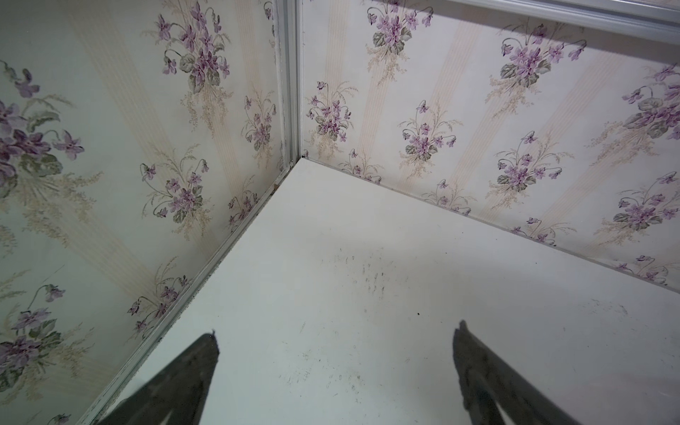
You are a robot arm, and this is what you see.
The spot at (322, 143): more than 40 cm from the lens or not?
yep
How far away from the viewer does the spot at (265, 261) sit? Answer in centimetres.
The camera is 45.2 cm from the spot at (265, 261).
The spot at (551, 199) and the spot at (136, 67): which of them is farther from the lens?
Looks like the spot at (551, 199).
